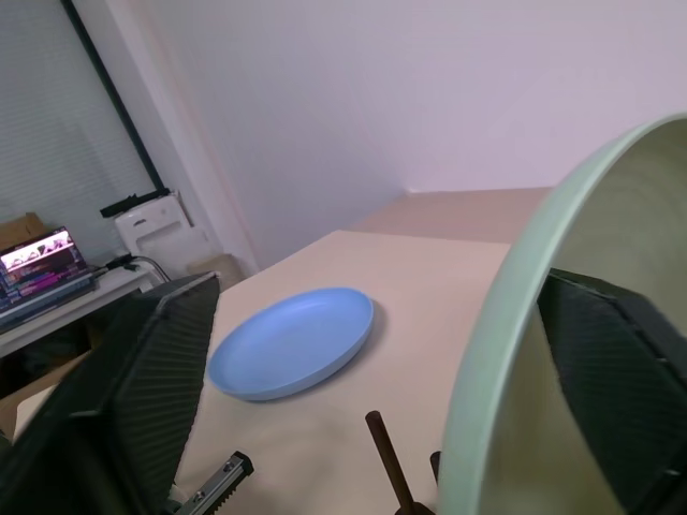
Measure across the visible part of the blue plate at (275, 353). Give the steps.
Physical span: about 18.8 cm
Edges: (215, 384), (372, 305)
Span in the image = sqrt((372 - 215)^2 + (384 - 305)^2) = 176 px
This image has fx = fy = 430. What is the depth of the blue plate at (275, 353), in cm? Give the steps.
Depth = focal length * physical span / span in the image = 430 * 18.8 / 176 = 45.9 cm
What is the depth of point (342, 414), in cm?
35.3
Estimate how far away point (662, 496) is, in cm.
6.2
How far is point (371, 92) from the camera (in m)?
0.845
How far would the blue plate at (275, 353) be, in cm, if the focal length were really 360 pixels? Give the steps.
Depth = focal length * physical span / span in the image = 360 * 18.8 / 176 = 38.5 cm
